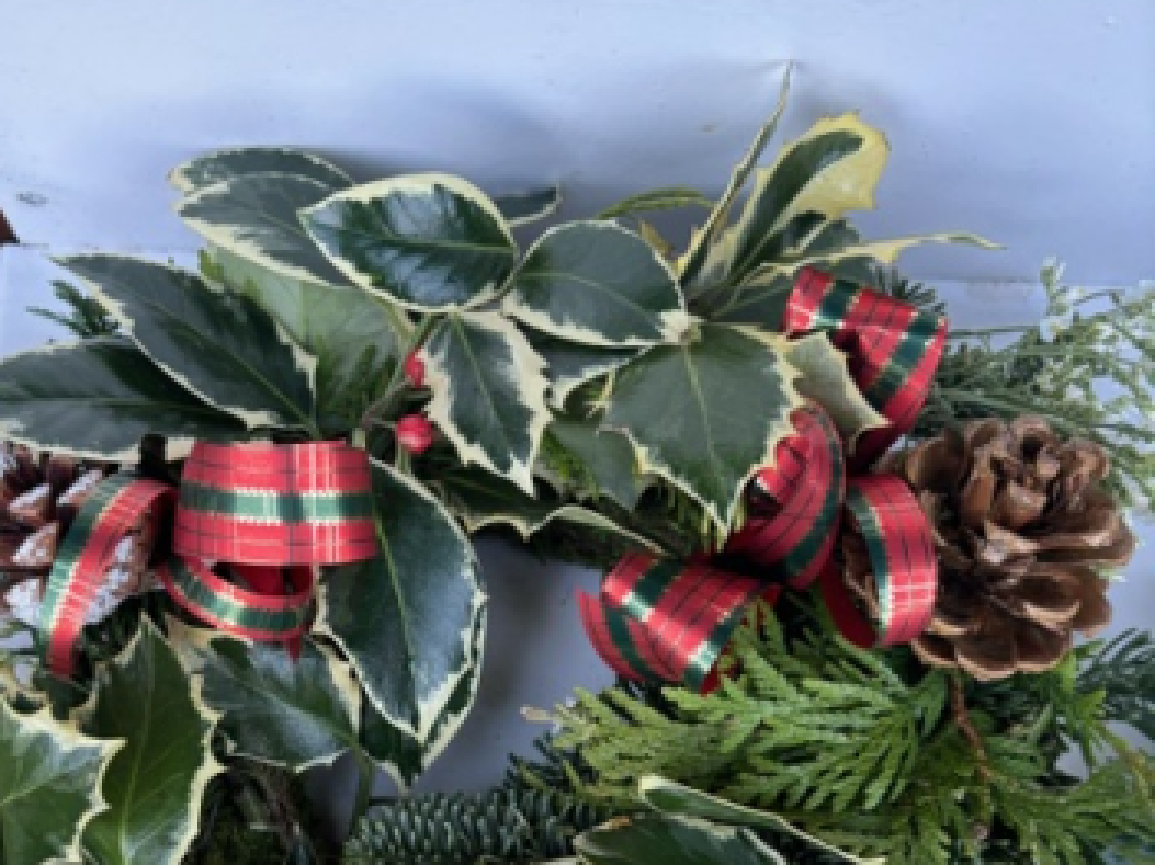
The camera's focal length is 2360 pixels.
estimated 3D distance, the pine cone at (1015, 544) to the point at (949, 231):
5.7 inches
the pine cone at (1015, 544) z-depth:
21.9 inches
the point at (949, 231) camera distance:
26.1 inches
